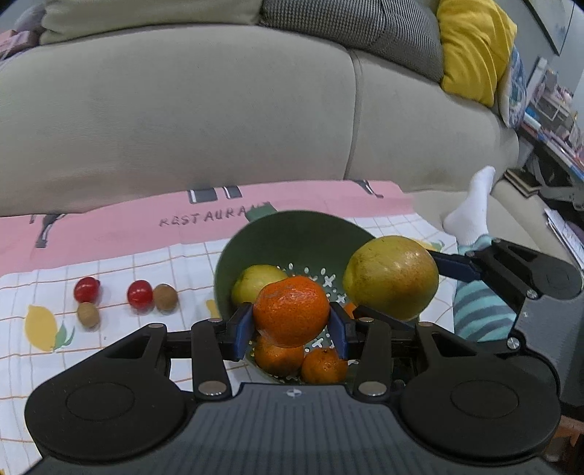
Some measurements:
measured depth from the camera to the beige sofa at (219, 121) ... 39 cm.
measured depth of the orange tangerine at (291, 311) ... 13 cm.
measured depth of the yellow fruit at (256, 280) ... 25 cm.
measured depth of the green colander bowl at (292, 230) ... 30 cm.
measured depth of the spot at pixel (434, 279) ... 16 cm.
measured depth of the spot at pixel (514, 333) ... 10 cm.
